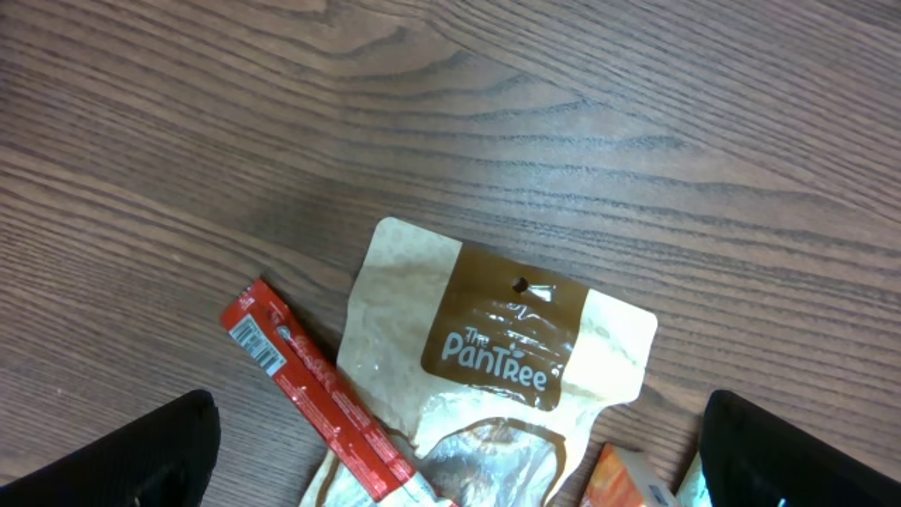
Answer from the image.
> If a pointer landed on the brown-and-white Pantree pouch located at [489, 354] when it was meant for the slim red packet located at [261, 324], which direction would correct it, right or left?
left
> Scanning this image right to left, as in Arabic, would you reach the slim red packet located at [261, 324] after or before the centre?
after
